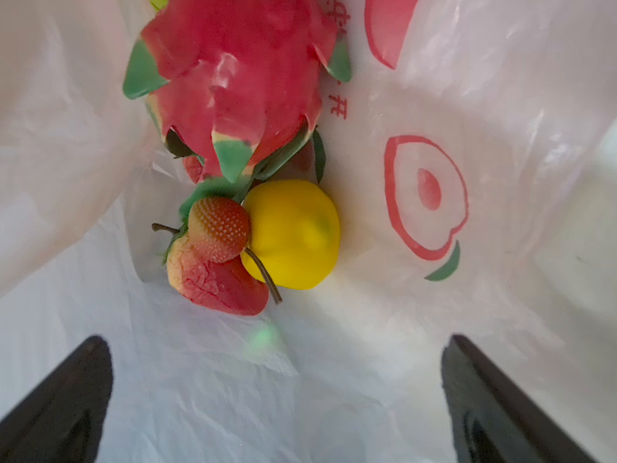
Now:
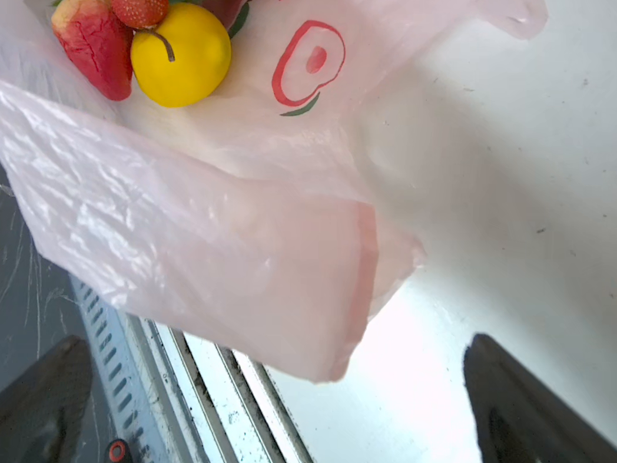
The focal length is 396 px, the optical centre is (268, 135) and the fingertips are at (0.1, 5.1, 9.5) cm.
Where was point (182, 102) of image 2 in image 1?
[315, 288]
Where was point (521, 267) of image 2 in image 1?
out of view
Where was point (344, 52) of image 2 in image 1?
[459, 175]
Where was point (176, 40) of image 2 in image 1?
[272, 254]
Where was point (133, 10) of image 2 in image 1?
[220, 256]
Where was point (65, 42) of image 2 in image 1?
[190, 298]
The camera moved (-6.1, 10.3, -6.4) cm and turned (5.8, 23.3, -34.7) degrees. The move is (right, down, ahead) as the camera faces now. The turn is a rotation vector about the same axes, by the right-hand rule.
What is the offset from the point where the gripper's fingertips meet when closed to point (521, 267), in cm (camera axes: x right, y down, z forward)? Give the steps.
In image 1: out of view, so can't triangulate
Depth by eye ≈ 17.9 cm
Right of the camera ≈ 11.4 cm
Down from the camera ≈ 5.5 cm
Offset = (right, down, depth) - fingertips = (11.4, 5.5, 17.9) - (0.1, 5.1, 9.5) = (11.3, 0.4, 8.4) cm
Would the fingertips close on that exact spot? no
